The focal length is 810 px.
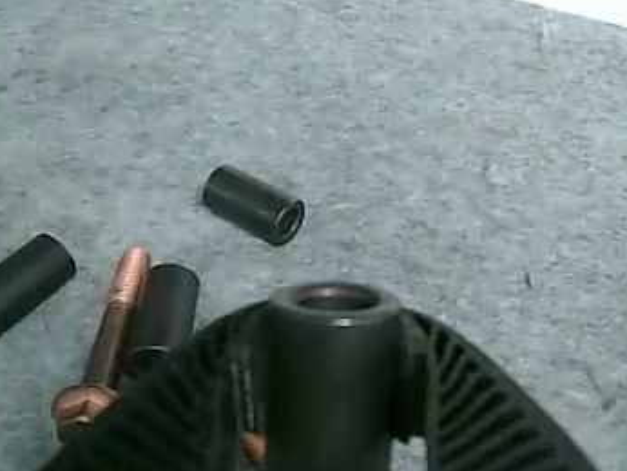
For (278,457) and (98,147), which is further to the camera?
(98,147)

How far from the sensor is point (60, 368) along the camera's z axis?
0.255 m

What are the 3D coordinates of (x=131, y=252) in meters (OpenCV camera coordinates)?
(-0.061, 0.005, 0.282)

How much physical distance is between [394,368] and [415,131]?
9.79 inches

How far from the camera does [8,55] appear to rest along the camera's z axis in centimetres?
38.5

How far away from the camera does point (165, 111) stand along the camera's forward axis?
0.356 m

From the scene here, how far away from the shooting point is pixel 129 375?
247 millimetres

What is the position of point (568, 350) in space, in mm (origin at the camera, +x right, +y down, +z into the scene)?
(82, 37, 262)

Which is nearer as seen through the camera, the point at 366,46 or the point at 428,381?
the point at 428,381

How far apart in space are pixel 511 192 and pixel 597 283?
53 millimetres

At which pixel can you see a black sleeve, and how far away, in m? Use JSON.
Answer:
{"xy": [328, 433], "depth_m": 0.107}

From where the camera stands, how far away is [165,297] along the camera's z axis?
10.09 inches

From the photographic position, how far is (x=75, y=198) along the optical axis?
312 millimetres

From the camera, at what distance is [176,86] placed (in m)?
0.370

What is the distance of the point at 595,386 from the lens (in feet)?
0.825

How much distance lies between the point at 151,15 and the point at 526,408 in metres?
0.363

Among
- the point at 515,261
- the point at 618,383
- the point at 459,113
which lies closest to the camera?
the point at 618,383

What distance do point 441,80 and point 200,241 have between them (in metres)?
0.151
